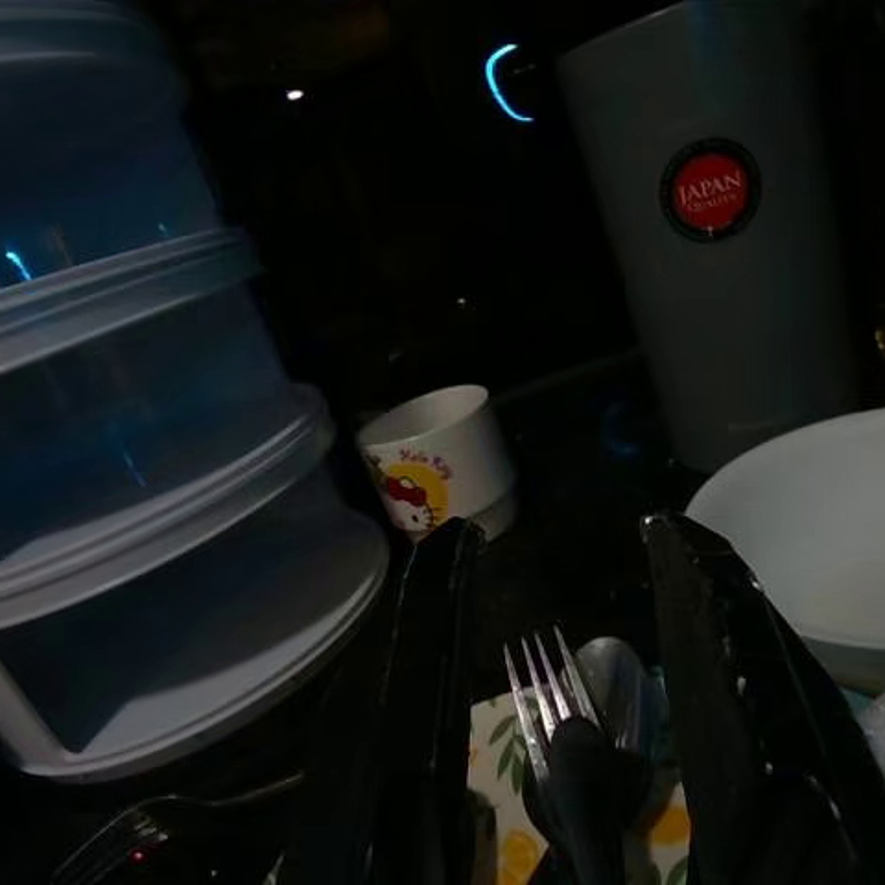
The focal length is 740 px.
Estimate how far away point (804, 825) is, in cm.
6.3
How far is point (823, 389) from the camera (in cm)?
40.6
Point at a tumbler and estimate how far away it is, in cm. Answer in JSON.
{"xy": [731, 224], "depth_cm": 36.6}
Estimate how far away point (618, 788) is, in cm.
19.6
